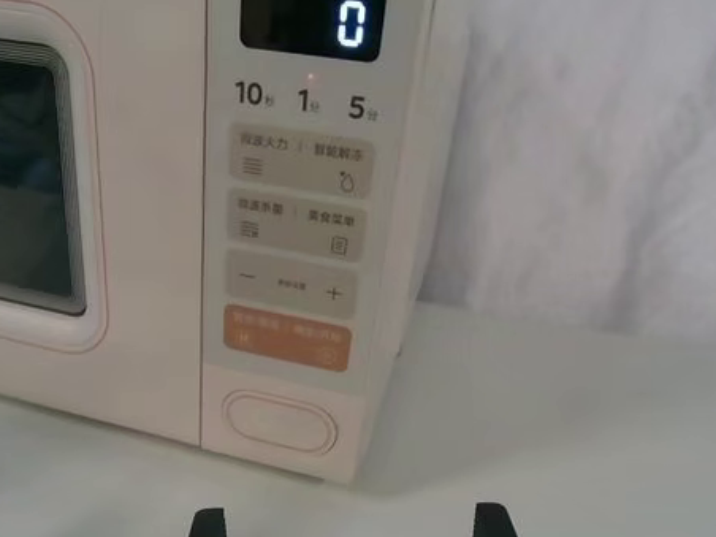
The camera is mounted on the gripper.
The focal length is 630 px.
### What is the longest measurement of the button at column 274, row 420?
I'd put the button at column 274, row 420 at 0.056 m.

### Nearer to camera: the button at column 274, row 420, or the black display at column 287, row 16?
The black display, it seems.

